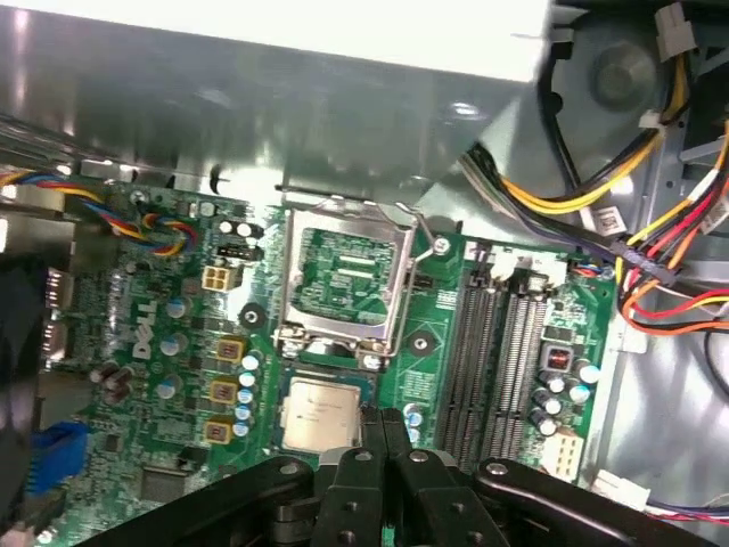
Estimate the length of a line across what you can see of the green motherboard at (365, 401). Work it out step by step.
Physical size ~ 23.7 cm
Edges: (51, 359), (587, 432)
Size in the image = sqrt((587 - 51)**2 + (432 - 359)**2) = 541 px
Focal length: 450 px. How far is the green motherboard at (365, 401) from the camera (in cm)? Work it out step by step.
Depth = focal length * physical size / size in the image = 450 * 23.7 / 541 = 19.7 cm
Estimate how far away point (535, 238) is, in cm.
19.8
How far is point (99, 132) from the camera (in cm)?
13.4
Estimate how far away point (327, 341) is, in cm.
19.3
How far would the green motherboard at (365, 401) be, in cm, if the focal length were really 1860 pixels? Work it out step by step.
Depth = focal length * physical size / size in the image = 1860 * 23.7 / 541 = 81.5 cm
